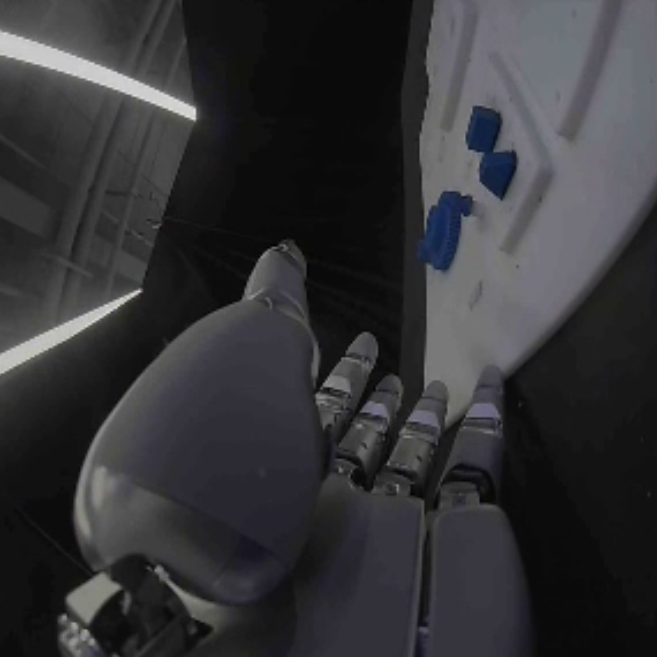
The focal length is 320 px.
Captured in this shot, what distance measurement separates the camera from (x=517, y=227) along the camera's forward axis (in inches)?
4.70

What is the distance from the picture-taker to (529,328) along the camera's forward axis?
0.112 m

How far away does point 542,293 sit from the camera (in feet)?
0.345

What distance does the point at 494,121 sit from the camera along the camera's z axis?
0.130 metres

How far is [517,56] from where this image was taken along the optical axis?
0.117 meters

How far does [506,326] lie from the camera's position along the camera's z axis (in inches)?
5.16

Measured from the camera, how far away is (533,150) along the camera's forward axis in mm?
102

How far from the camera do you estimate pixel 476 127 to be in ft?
0.440
